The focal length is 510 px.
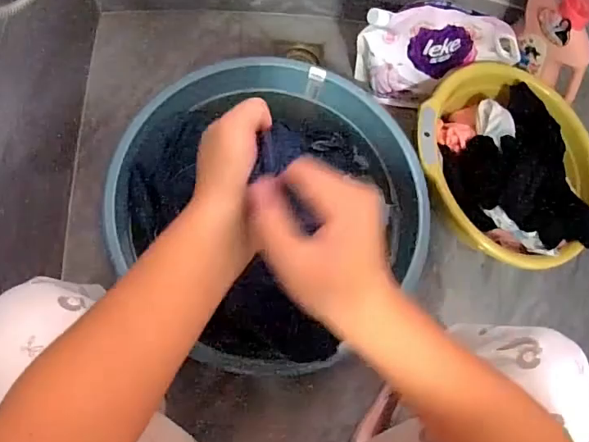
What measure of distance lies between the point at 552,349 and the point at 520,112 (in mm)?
587

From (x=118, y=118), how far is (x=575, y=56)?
0.857 meters

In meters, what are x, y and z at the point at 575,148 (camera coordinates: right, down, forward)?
(0.539, -0.148, 0.851)

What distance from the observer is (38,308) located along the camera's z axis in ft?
1.114

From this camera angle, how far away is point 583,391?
0.376m

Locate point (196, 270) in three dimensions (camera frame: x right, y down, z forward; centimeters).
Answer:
(-6.2, 3.1, 31.5)

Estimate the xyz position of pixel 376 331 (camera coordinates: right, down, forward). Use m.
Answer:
(0.051, 0.066, 0.301)

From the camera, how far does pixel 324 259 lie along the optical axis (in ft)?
0.952

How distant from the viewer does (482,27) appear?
0.783m

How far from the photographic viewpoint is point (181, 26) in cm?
92.5

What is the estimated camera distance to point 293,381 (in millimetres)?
820

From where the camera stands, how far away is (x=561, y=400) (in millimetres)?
358

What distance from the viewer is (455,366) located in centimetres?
31.0

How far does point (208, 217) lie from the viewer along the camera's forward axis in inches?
12.52
